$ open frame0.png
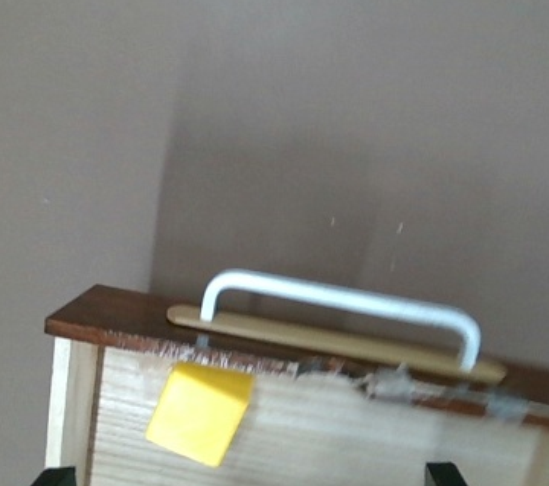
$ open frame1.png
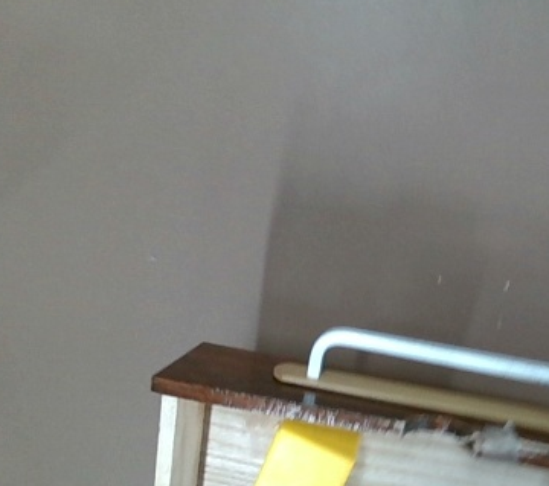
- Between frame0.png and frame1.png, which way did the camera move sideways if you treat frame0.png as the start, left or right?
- Left
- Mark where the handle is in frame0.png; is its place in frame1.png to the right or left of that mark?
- Right
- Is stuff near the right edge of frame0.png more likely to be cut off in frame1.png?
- Yes
